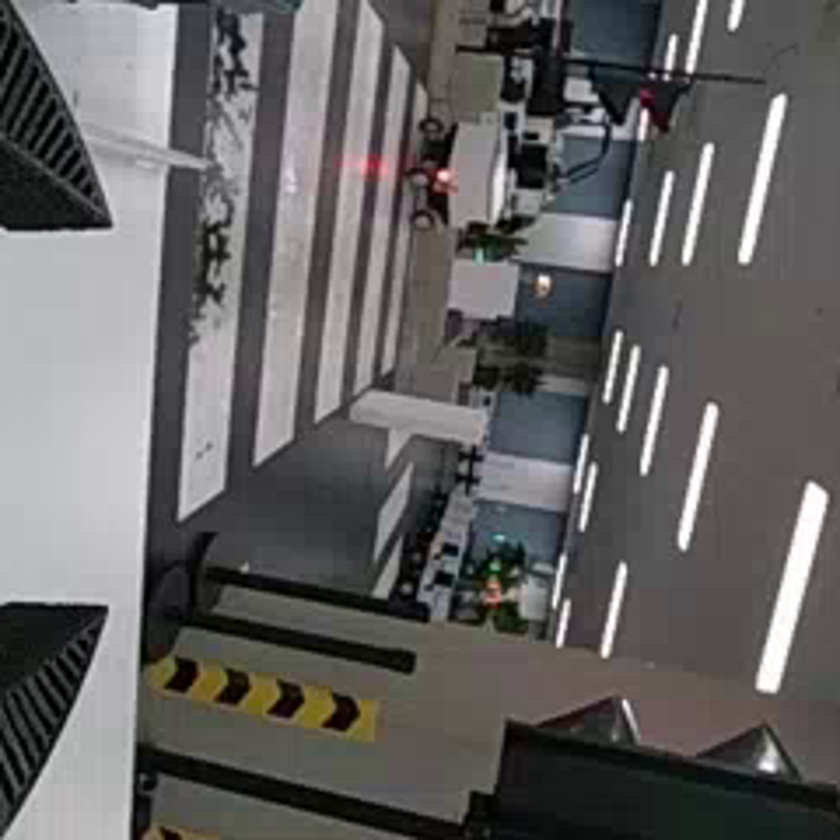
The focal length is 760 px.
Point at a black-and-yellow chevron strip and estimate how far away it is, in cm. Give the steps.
Pixel: (295, 705)
Edges: (152, 671), (377, 723)
Size in the image = √((377 − 152)² + (723 − 671)²) = 231 px
Real size ≈ 78.1 cm
Depth = focal length × real size ÷ size in the image = 760 × 78.1 ÷ 231 = 257.0 cm
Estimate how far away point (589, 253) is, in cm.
1262.8
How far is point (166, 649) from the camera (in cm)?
261.4
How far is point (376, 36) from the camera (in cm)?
416.3
